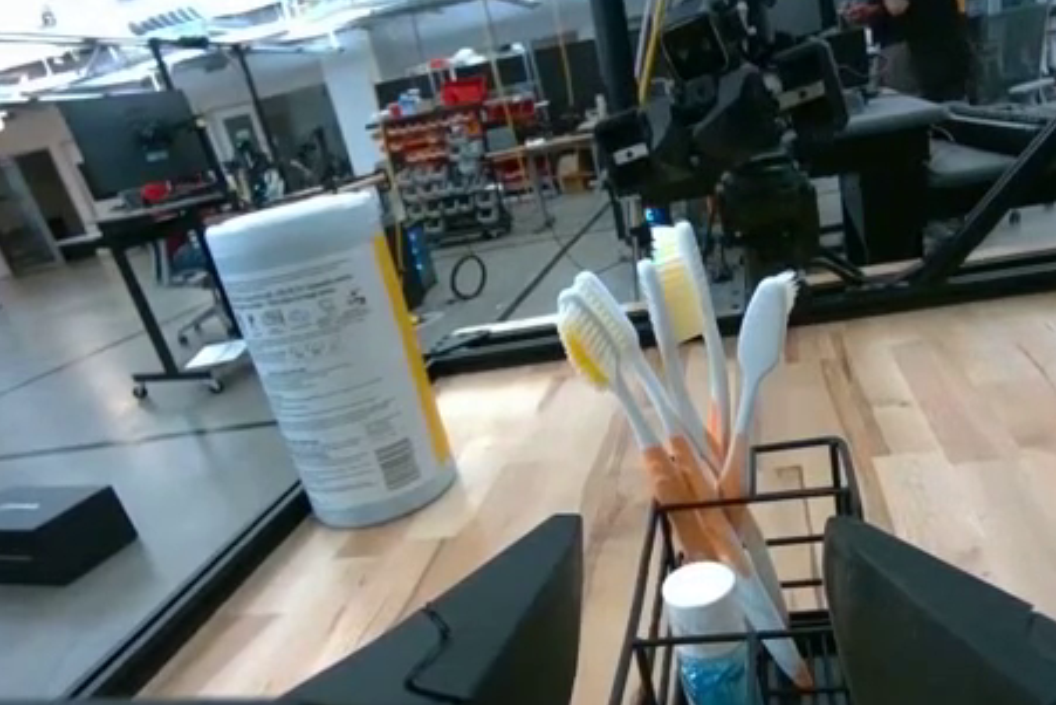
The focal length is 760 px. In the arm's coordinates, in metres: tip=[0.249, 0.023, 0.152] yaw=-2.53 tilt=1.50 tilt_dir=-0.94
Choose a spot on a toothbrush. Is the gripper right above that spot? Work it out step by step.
Toothbrush: pixel (677, 249)
Going straight down, the gripper lands: below the picture
Gap right in the picture ~ 0.005 m
Gap up in the picture ~ 0.160 m
Picture right, in the arm's axes = (cos(yaw), sin(yaw)) = (cos(-2.53), sin(-2.53)) = (-0.819, -0.574)
Picture up, in the arm's axes = (-sin(yaw), cos(yaw)) = (0.574, -0.819)
Move = gap right * picture right + gap up * picture up = 0.005 * (-0.819, -0.574) + 0.160 * (0.574, -0.819) = (0.088, -0.134) m
New position = tip + move = (0.249, 0.023) + (0.088, -0.134) = (0.337, -0.111) m
Length of the move = sqrt(0.088**2 + (-0.134)**2) = 0.160 m
Lined up (within 0.02 m)? 0.160 >= 0.02, so no
